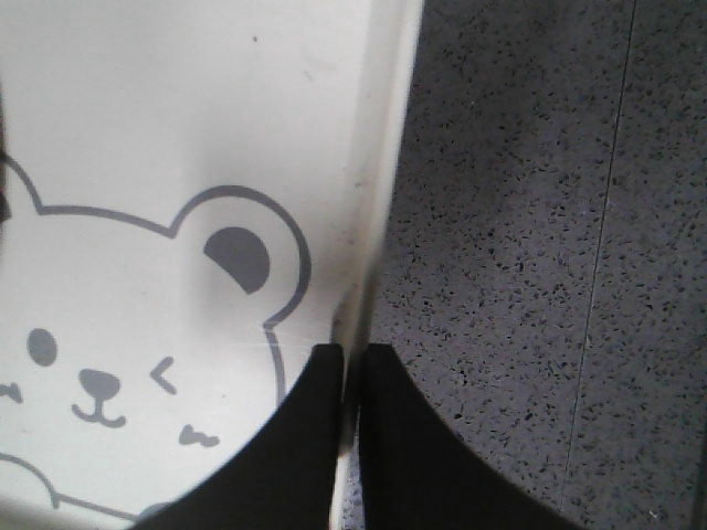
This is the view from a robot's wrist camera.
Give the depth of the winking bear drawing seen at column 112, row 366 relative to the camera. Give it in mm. It's roughly 150 mm from the lens.
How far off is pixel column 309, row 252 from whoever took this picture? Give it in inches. Somewhere near 5.4 in.
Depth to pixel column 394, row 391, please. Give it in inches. Looks like 3.7 in.
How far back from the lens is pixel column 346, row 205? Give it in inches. About 5.3 in from the camera.
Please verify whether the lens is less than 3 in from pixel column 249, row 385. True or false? False.
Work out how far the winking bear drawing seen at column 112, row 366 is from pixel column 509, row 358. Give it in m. Looks like 0.179 m.
